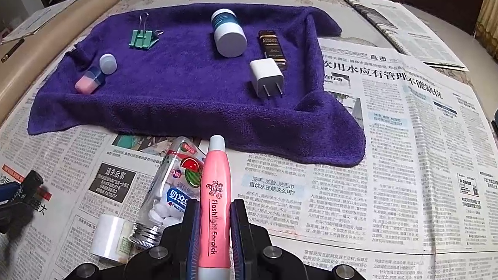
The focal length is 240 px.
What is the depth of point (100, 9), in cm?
46.1
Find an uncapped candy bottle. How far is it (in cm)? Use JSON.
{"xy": [174, 192], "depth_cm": 14.9}
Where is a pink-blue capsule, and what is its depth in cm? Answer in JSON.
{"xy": [95, 75], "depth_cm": 26.1}
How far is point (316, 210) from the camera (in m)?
0.160
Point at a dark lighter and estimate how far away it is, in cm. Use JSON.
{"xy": [271, 49], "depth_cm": 25.3}
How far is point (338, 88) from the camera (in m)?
0.226
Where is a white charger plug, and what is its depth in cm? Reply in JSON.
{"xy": [266, 77], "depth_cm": 20.4}
